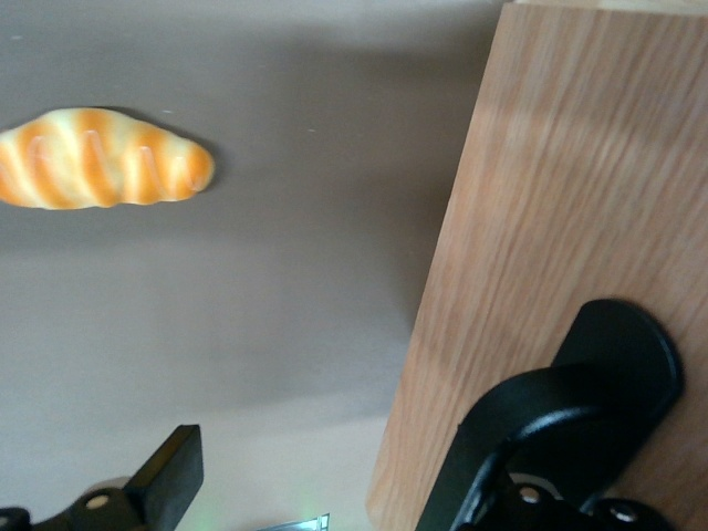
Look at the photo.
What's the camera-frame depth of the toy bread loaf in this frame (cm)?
25.2
